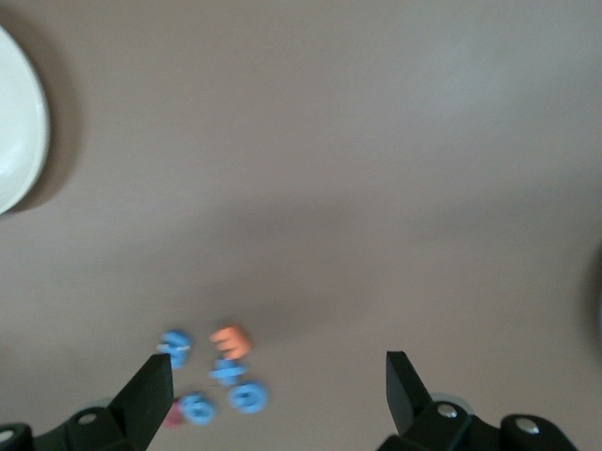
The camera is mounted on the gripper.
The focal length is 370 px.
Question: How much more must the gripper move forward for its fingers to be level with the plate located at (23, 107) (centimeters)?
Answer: 18.9 centimeters.

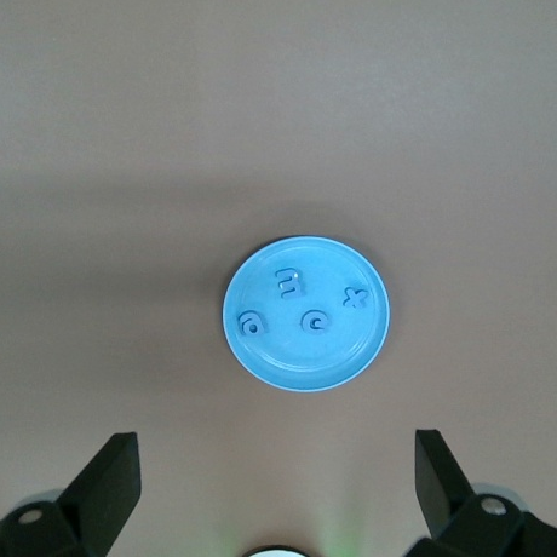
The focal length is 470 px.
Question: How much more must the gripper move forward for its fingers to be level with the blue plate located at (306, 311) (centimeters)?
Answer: 40.9 centimeters.

